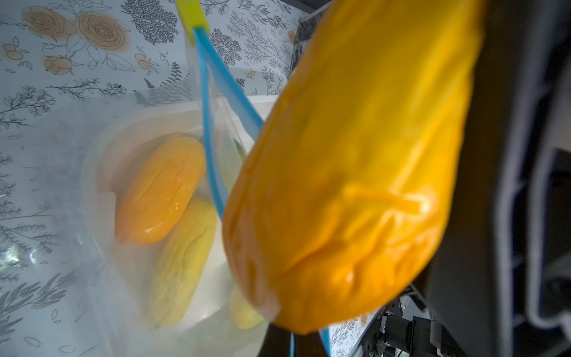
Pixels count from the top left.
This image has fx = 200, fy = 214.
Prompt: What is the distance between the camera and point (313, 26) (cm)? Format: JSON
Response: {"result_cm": 42.0}

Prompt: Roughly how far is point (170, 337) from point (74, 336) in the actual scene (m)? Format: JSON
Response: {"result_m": 0.083}

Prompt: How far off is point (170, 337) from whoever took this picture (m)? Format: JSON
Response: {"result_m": 0.228}

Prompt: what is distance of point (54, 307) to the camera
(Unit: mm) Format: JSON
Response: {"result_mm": 176}

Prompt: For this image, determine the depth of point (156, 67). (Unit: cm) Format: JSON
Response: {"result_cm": 25.0}

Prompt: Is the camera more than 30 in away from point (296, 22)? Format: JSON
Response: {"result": false}

